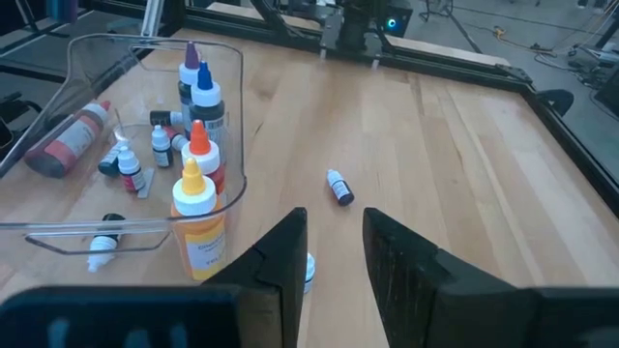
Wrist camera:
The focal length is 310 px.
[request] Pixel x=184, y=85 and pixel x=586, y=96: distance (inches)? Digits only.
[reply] 150.9
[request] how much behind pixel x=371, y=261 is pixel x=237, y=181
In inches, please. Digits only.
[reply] 9.9
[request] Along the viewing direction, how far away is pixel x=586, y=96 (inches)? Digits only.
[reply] 115.2
